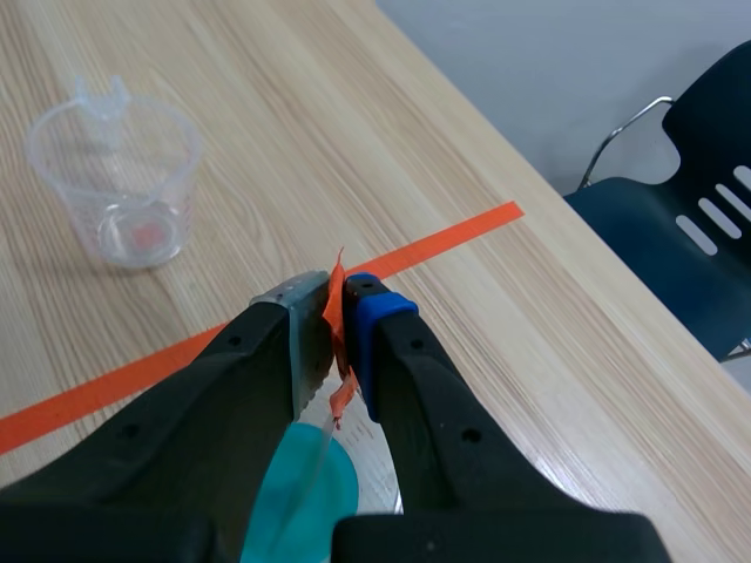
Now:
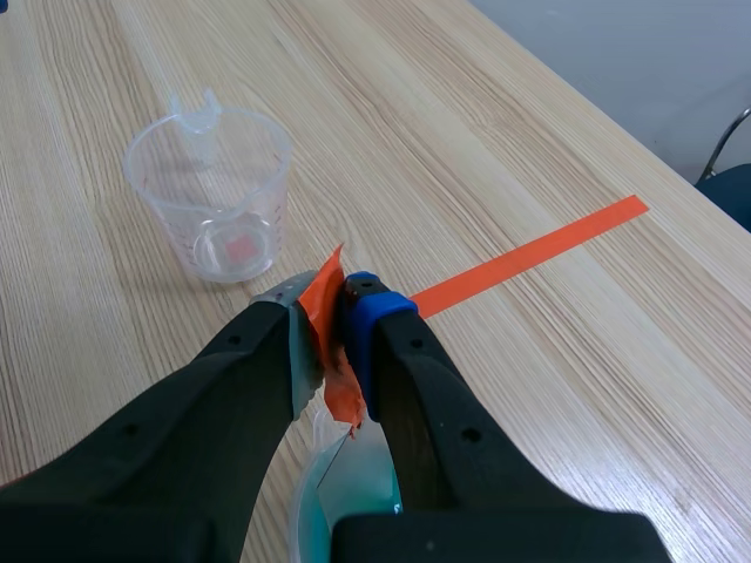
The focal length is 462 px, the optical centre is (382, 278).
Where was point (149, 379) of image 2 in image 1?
[49, 362]
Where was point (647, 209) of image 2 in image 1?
[522, 214]
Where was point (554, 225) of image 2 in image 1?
[444, 225]
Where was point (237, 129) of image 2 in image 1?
[146, 118]
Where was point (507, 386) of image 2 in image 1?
hidden
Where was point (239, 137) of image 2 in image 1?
[148, 125]
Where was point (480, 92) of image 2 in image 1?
[385, 97]
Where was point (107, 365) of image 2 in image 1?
[1, 347]
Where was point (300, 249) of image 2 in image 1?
[208, 237]
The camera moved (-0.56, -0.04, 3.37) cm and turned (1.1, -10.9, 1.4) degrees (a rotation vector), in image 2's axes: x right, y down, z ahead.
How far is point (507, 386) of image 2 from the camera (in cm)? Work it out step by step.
Same point in image 1: hidden, so can't triangulate
Estimated depth: about 30.0 cm
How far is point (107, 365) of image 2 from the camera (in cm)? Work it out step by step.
Same point in image 1: (1, 347)
Lens distortion: too large to triangulate
Estimated depth: about 28.2 cm
